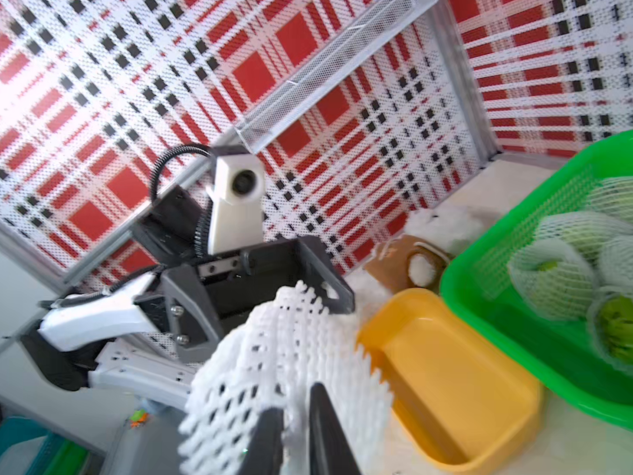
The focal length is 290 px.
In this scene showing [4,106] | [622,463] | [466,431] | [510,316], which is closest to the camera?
[622,463]

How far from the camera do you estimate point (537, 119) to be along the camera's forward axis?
0.67 m

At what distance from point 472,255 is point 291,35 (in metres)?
0.53

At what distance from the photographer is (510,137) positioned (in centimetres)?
75.5

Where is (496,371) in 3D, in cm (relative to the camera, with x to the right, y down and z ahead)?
(24.3, 17.2, 42.5)

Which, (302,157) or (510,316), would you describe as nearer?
(510,316)

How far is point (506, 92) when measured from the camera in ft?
2.25

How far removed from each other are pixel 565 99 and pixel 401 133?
0.30 metres

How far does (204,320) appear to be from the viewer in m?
0.18

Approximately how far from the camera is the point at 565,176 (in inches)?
19.13

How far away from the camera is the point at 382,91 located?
2.324 ft

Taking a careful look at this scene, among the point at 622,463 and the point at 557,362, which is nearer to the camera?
the point at 622,463

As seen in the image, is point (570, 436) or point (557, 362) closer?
point (570, 436)

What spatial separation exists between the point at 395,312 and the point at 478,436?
0.638ft

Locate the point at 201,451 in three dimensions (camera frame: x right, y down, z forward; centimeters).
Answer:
(-3.8, 6.5, 9.2)

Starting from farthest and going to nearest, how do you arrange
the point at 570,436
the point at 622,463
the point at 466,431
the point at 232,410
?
1. the point at 466,431
2. the point at 570,436
3. the point at 622,463
4. the point at 232,410

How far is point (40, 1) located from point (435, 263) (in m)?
0.83

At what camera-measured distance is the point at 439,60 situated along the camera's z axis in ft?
2.37

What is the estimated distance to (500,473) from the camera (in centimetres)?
35.6

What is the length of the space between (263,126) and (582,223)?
0.55 m

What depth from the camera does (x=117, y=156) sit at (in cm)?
59.2

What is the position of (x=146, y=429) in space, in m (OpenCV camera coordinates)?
(-0.479, 0.501, 0.773)

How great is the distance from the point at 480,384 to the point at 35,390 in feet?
3.61
